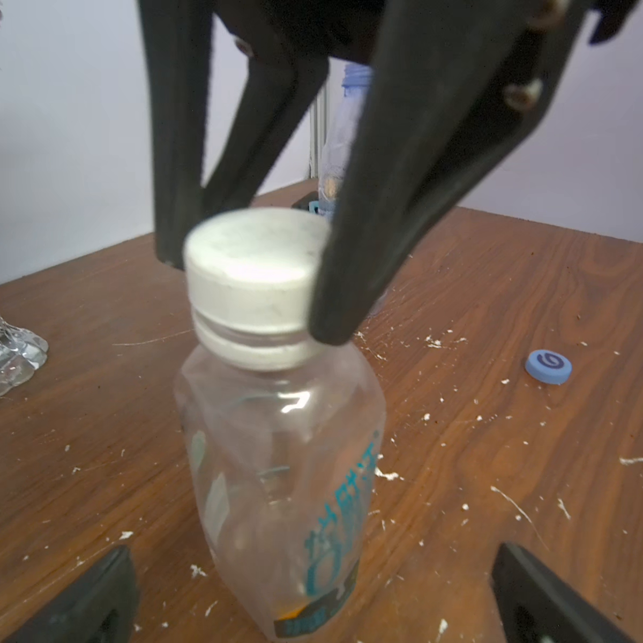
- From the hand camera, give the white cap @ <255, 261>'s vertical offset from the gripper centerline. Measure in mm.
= 68 up
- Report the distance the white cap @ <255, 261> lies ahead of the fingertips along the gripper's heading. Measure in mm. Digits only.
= 17
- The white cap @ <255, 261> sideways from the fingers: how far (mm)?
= 12 left
